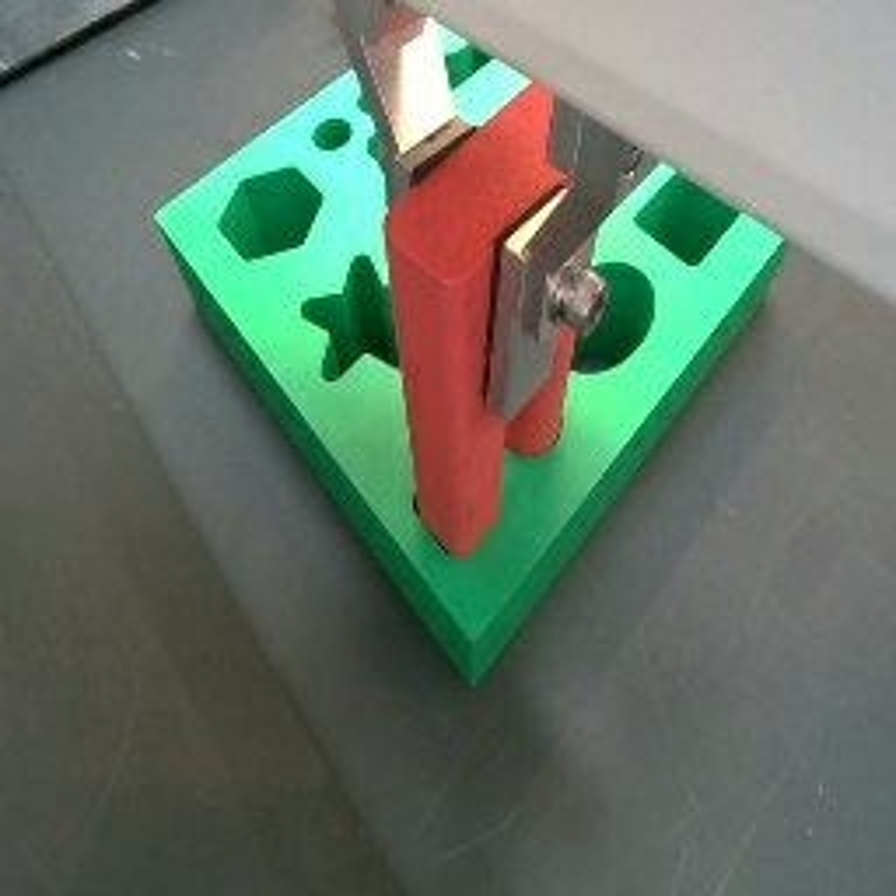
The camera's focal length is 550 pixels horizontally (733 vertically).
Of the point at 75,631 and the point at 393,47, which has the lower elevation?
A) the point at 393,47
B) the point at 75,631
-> B)
